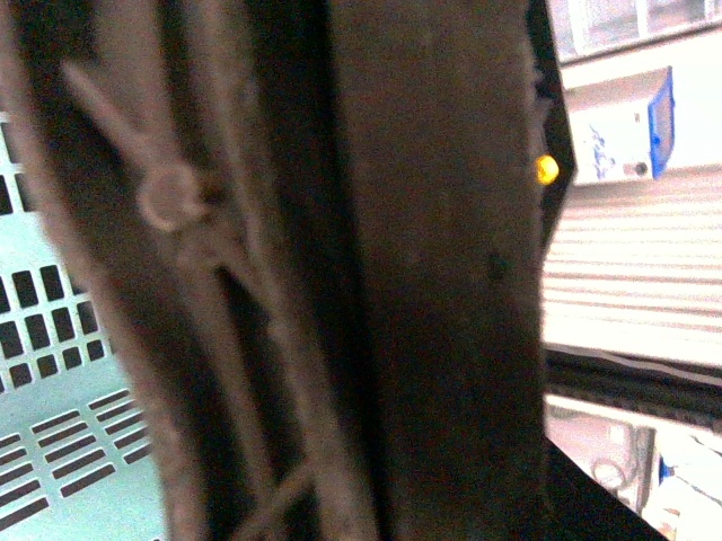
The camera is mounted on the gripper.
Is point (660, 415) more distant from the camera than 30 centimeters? Yes
